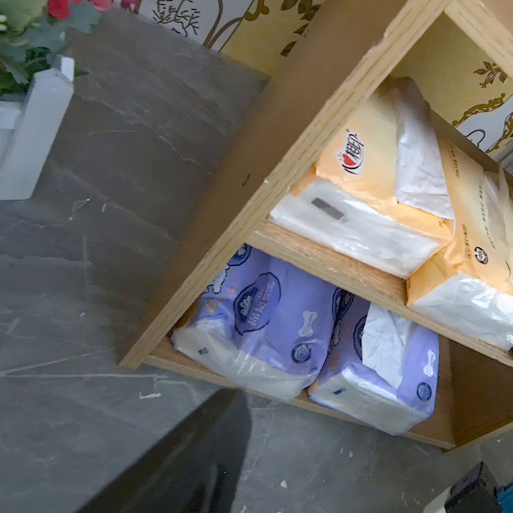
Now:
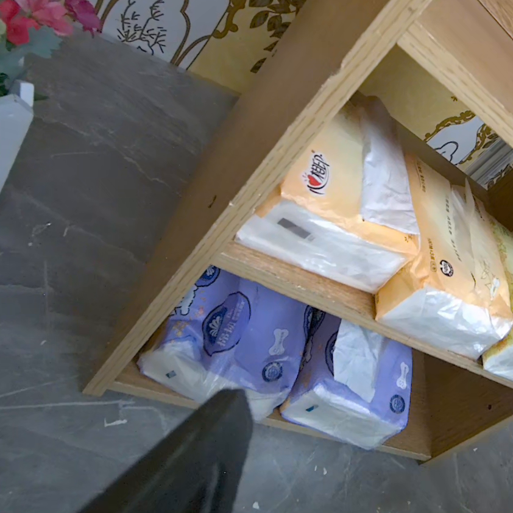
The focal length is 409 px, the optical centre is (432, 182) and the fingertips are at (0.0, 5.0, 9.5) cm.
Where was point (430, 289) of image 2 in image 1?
[464, 276]
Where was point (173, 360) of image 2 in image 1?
[206, 337]
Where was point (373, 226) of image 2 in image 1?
[407, 209]
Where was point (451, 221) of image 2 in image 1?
[484, 208]
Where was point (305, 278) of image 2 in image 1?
[337, 260]
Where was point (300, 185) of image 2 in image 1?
[335, 164]
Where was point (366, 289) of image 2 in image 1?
[398, 274]
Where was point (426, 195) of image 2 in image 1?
[460, 180]
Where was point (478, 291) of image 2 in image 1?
out of view
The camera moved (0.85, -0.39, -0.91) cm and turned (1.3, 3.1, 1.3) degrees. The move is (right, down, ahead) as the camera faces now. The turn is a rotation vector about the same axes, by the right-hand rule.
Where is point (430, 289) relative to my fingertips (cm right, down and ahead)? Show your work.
In image 1: (464, 276)
Lens distortion: small
With the camera's turn undone = (464, 276) rotated by (-1.3, -3.1, -1.3) degrees = (444, 285)
Disparity in x = 444 - 430 = 14 px
Pixels from centre = 444 - 432 = 12 px
Depth = (focal length × move right - pixels from centre × move ahead) / disparity = (409 × 0.85 - 12 × (-0.91)) / 14 = (347.65 - (-10.92)) / 14 = 358.57 / 14 = 25.6 cm
Right of the camera ≈ -0.1 cm
Down from the camera ≈ 6.3 cm
From the fingertips = (right, down, depth) - fingertips = (-0.1, 6.3, 25.6) - (0.0, 5.0, 9.5) = (-0.1, 1.3, 16.1) cm
Would closing now pinch that exact spot? no
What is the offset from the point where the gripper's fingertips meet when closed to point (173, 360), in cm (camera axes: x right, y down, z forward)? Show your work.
In image 1: (206, 337)
Lens distortion: small
With the camera's turn undone = (206, 337) rotated by (-1.3, -3.1, -1.3) degrees = (178, 359)
Disparity in x = 178 - 173 = 5 px, too small to triangulate
Depth ≈ 27.4 cm
Right of the camera ≈ -17.4 cm
Down from the camera ≈ 11.2 cm
From the fingertips = (right, down, depth) - fingertips = (-17.4, 11.2, 27.4) - (0.0, 5.0, 9.5) = (-17.4, 6.2, 17.9) cm
Would closing now pinch that exact spot? no
